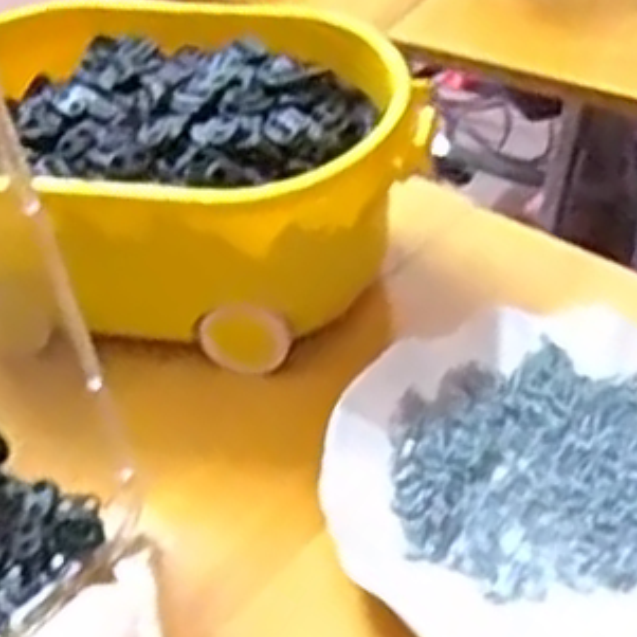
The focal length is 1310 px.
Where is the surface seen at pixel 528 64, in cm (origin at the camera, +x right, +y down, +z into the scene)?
(13.1, -15.9, 80.7)

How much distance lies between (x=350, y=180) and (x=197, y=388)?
0.391ft

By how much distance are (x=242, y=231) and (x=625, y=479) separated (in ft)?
0.613

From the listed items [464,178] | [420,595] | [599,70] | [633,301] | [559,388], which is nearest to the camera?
[420,595]

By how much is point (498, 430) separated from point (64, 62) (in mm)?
301

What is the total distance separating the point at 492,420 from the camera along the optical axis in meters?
0.552

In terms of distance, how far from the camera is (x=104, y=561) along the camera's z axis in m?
0.530

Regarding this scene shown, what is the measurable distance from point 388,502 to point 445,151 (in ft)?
3.337

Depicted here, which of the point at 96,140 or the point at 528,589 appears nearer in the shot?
the point at 528,589

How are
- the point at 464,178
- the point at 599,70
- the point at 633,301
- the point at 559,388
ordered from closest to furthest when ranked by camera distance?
the point at 559,388
the point at 633,301
the point at 599,70
the point at 464,178

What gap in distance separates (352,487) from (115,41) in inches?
10.97

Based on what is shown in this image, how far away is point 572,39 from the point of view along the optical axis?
2.712 feet

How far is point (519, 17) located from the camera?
848 mm

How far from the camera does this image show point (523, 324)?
22.88 inches

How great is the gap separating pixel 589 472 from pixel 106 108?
0.272 metres

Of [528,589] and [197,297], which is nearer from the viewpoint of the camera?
[528,589]

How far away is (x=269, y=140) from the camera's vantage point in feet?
1.887

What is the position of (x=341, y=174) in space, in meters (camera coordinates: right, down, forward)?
(0.010, -0.061, 0.546)

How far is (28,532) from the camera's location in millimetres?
528

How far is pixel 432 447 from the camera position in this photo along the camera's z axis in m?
0.540

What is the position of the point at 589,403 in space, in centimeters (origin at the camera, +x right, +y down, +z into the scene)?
(11.6, 3.6, 55.9)

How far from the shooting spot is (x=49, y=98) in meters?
0.622

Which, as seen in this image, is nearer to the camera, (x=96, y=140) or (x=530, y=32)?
(x=96, y=140)
